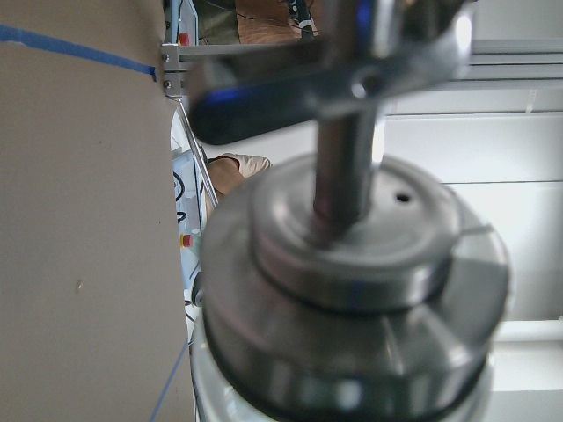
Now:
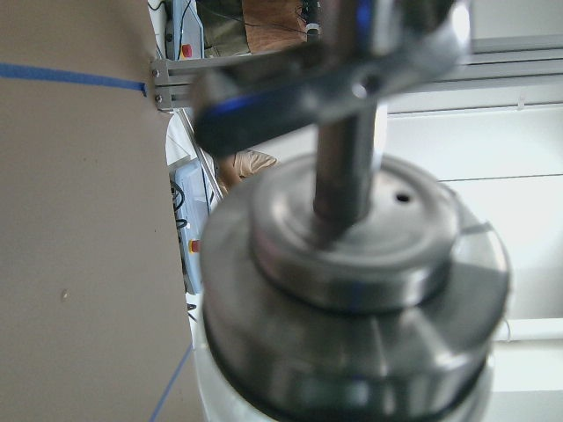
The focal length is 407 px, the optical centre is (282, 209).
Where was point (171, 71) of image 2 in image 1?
[181, 57]
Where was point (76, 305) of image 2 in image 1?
[89, 297]
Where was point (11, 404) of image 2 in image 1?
[28, 403]
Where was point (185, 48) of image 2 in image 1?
[182, 37]
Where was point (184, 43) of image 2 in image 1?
[181, 31]
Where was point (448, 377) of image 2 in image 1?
moved
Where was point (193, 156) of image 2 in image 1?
[186, 149]
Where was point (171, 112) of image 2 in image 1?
[179, 99]
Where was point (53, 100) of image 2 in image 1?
[73, 77]
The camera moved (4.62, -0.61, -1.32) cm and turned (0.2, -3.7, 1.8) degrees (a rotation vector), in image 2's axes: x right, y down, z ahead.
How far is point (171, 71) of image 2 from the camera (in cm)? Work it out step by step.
In image 1: (181, 57)
Lens distortion: small
Without the rotation = (181, 57) rotated by (-0.2, 3.7, -1.8) degrees = (204, 64)
Parallax in x = 204 - 171 = 33 px
Pixels from centre = 204 - 282 = -78 px
Depth = (focal length · move right - pixels from centre · move ahead) / parallax = (407 · 4.62 - (-78) · (-1.32)) / 33 = (1880.34 - 102.96) / 33 = 1777.38 / 33 = 53.9 cm
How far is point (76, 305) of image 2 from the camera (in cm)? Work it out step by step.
In image 1: (89, 297)
Lens distortion: small
Without the rotation = (89, 297) rotated by (-0.2, 3.7, -1.8) degrees = (123, 301)
Parallax in x = 123 - 76 = 47 px
Pixels from centre = 123 - 282 = -159 px
Depth = (focal length · move right - pixels from centre · move ahead) / parallax = (407 · 4.62 - (-159) · (-1.32)) / 47 = (1880.34 - 209.88) / 47 = 1670.46 / 47 = 35.5 cm
